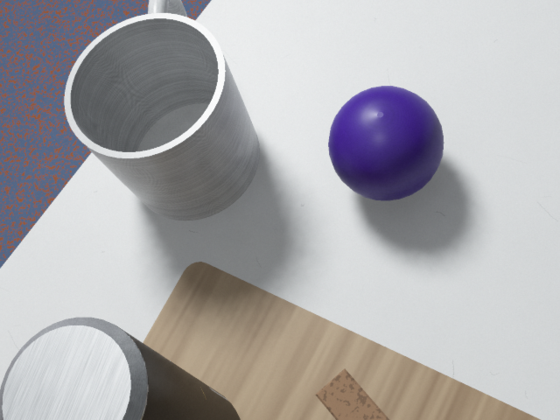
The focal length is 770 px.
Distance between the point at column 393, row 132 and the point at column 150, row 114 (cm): 15
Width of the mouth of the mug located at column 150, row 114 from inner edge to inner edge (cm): 7
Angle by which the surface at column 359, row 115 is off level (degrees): 23
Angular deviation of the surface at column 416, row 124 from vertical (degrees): 54
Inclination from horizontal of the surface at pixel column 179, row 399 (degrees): 90
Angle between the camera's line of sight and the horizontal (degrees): 63
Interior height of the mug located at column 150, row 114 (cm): 8
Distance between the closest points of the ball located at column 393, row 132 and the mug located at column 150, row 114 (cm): 4
